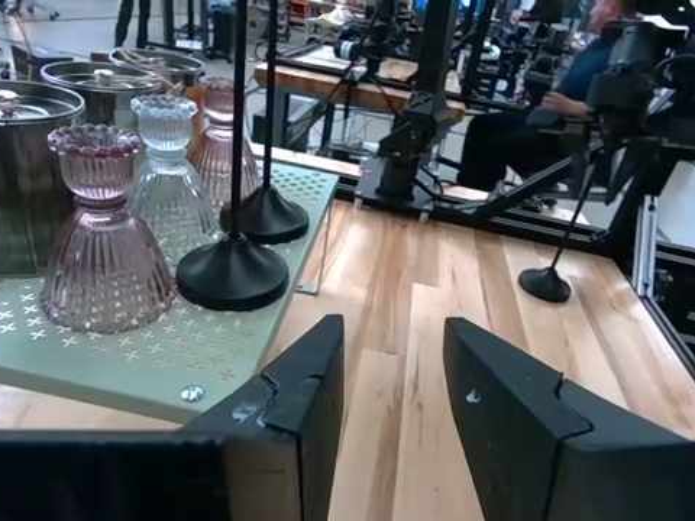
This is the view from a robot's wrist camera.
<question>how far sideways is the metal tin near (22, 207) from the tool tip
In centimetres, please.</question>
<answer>left 18.5cm</answer>
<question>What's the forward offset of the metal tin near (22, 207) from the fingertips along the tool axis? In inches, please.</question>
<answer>5.7in</answer>
